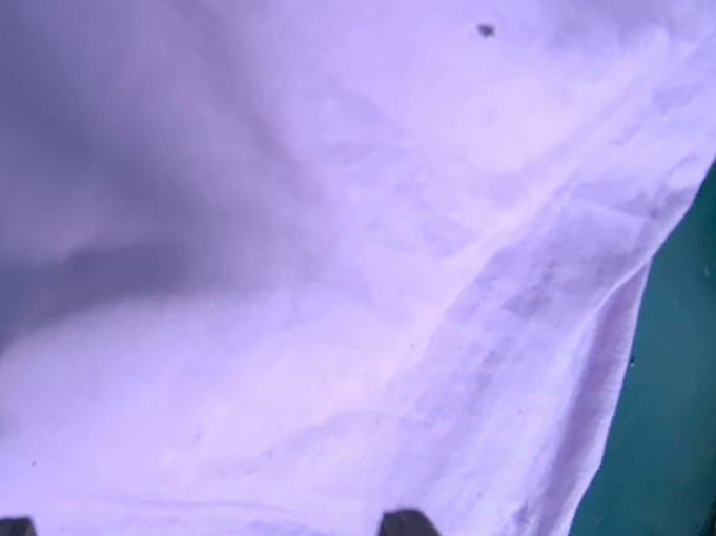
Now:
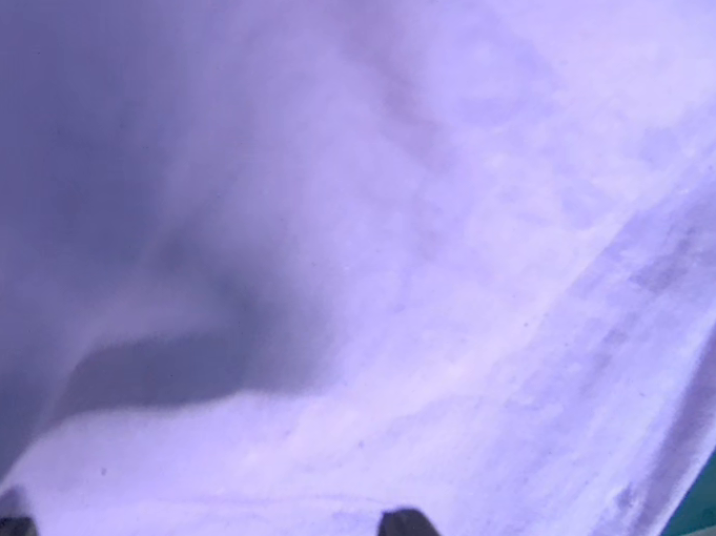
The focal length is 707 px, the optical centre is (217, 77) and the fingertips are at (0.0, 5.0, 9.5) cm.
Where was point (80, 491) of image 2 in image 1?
[13, 483]
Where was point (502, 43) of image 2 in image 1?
[345, 98]
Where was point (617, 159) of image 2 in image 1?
[469, 198]
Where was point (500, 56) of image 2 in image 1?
[346, 108]
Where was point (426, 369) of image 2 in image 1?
[323, 382]
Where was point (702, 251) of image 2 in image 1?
[563, 282]
